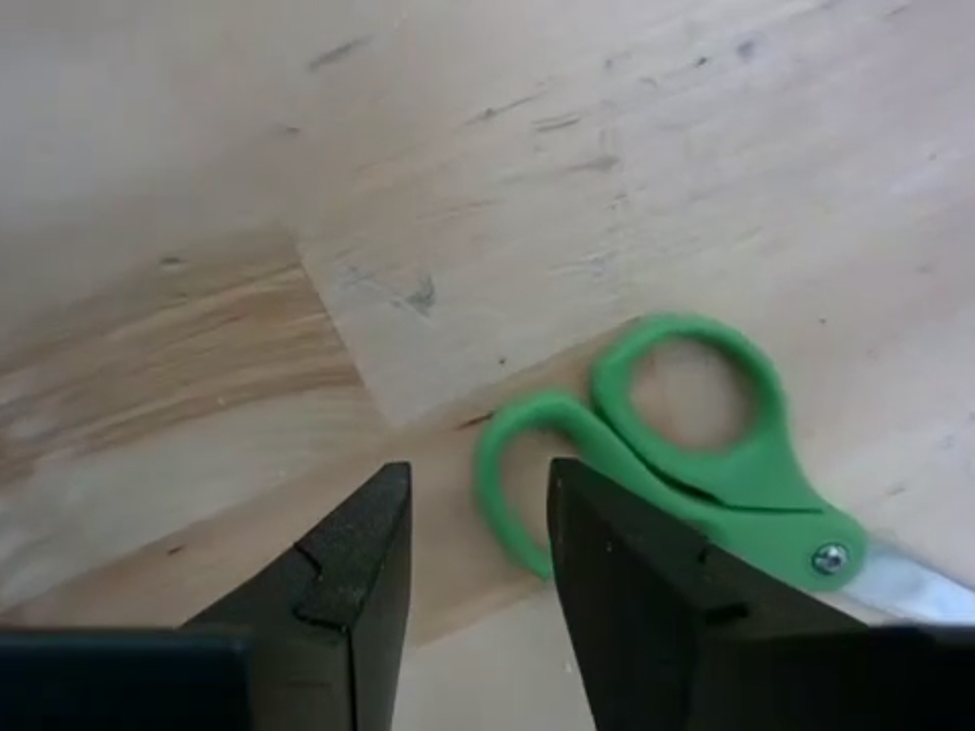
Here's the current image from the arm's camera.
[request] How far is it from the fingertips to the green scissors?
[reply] The green scissors is located 1.9 in from the end effector's fingertips.
